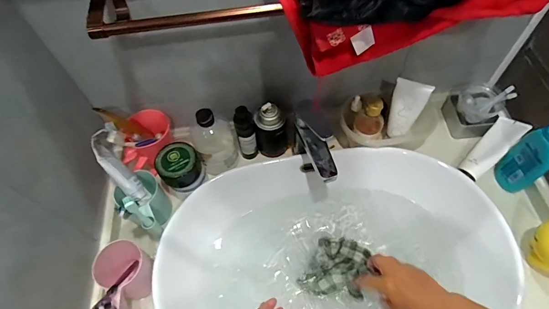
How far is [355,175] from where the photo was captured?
703 mm

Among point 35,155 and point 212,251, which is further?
point 212,251

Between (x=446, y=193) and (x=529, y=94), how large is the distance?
24.6 cm

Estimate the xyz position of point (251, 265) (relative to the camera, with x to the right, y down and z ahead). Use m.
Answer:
(-0.044, 0.208, 0.648)

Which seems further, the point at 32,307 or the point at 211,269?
the point at 211,269

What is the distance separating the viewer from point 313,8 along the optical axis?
368 millimetres

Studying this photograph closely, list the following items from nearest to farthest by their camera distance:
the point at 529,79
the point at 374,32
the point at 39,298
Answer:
the point at 374,32 → the point at 39,298 → the point at 529,79

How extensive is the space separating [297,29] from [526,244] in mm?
552

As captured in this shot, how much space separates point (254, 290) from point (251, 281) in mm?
17

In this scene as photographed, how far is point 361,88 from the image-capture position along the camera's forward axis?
711mm

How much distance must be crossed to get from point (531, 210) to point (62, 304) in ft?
2.66

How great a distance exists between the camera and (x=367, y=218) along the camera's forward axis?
685 millimetres

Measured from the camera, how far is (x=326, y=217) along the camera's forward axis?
70.4cm

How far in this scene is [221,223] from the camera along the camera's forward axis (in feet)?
2.17

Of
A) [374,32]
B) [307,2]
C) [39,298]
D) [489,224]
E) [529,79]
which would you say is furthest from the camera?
[529,79]

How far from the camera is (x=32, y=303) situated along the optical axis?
0.45 metres

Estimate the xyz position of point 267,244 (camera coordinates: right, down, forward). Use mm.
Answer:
(-14, 177, 675)

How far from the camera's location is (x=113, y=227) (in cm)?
64.5

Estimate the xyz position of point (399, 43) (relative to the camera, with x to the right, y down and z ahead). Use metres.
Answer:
(0.157, -0.139, 0.435)

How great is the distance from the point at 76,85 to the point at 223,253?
0.40m

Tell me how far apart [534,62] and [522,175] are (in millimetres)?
206

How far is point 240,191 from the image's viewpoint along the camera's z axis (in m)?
0.69

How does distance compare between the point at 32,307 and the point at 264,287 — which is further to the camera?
the point at 264,287
